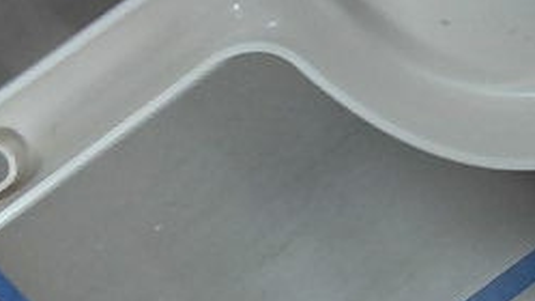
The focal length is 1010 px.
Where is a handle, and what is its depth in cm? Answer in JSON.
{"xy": [65, 110], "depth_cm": 29.1}
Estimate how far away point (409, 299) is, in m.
0.372
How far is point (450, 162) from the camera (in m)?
0.358
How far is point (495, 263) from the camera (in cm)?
36.6
